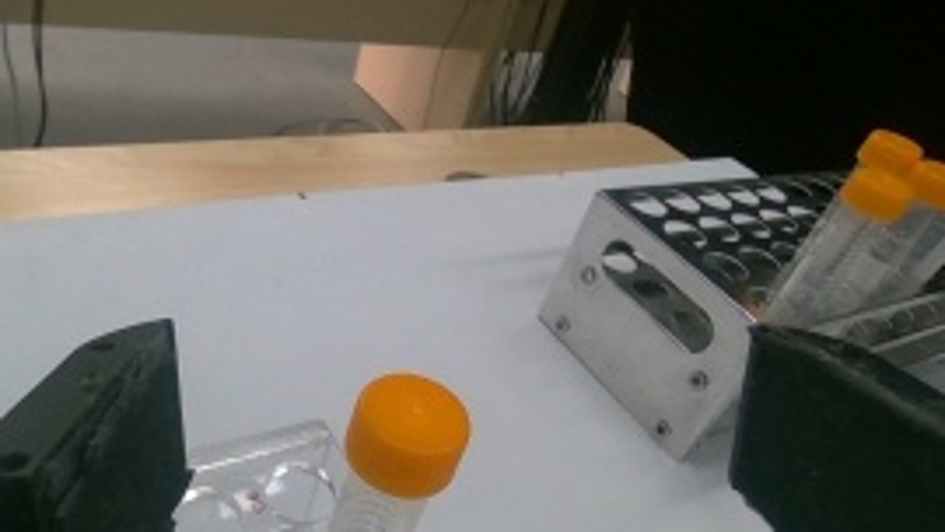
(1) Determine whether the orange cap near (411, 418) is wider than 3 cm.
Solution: no
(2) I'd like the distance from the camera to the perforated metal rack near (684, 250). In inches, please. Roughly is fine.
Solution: 12 in
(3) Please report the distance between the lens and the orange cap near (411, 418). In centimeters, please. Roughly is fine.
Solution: 13 cm
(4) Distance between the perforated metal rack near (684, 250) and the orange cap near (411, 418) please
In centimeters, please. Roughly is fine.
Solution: 22 cm
